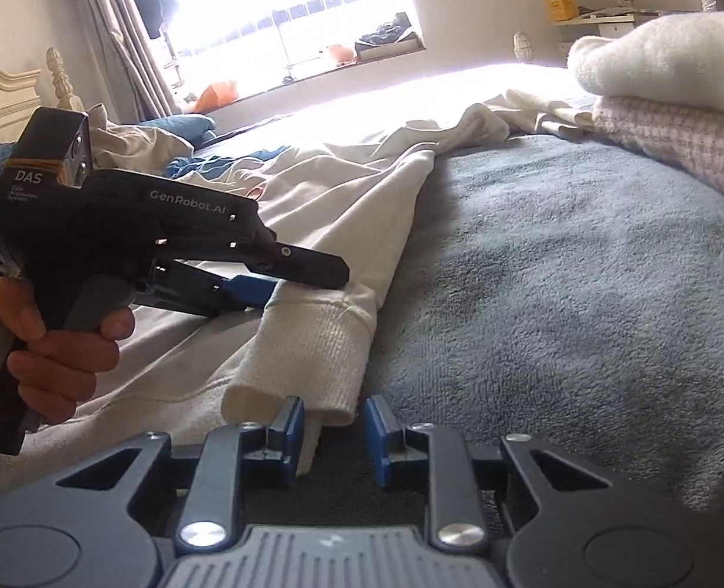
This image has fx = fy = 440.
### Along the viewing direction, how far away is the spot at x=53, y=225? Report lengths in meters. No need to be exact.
about 0.16 m

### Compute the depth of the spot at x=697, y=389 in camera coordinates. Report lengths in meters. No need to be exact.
about 0.13 m

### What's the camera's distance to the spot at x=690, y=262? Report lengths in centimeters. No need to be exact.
about 19 cm

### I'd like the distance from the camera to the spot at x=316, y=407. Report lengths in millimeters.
about 144 mm

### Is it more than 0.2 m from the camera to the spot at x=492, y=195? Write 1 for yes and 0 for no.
1

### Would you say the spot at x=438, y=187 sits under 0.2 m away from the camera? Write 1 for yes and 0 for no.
0

